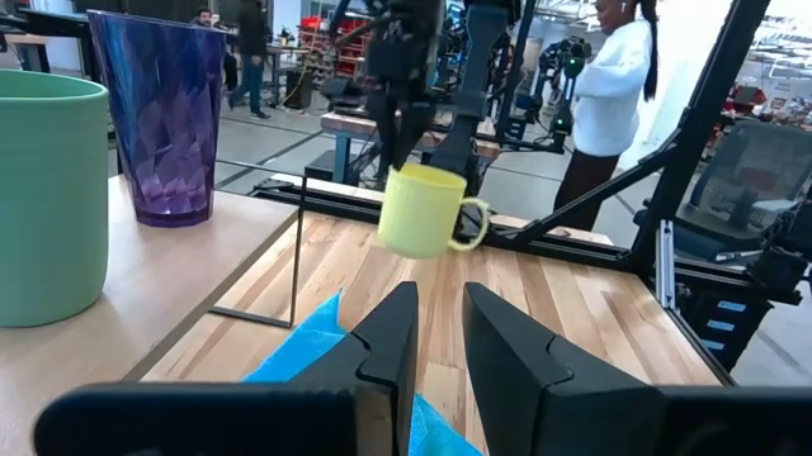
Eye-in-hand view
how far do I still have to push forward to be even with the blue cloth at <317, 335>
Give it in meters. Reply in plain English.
Depth-wise, along the approach, the blue cloth at <317, 335> lies in front of the fingers by 0.220 meters.
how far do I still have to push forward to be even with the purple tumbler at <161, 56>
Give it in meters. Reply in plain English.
Depth-wise, along the approach, the purple tumbler at <161, 56> lies in front of the fingers by 0.210 meters.
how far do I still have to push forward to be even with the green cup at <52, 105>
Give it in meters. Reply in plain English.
Depth-wise, along the approach, the green cup at <52, 105> lies in front of the fingers by 0.087 meters.
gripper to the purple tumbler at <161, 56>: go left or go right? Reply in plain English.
Relative to my fingers, the purple tumbler at <161, 56> is on my left.
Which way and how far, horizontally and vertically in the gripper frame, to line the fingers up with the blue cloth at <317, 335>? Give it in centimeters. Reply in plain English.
The sideways and vertical offset from the gripper's axis to the blue cloth at <317, 335> is 9.3 centimeters left and 15.9 centimeters down.
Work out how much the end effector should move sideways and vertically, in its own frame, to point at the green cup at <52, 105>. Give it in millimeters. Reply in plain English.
To line the gripper up with the green cup at <52, 105> in its own frame, it should move 165 millimeters left and 47 millimeters up.
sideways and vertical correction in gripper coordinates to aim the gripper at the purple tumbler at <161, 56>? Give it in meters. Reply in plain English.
The sideways and vertical offset from the gripper's axis to the purple tumbler at <161, 56> is 0.182 meters left and 0.074 meters up.
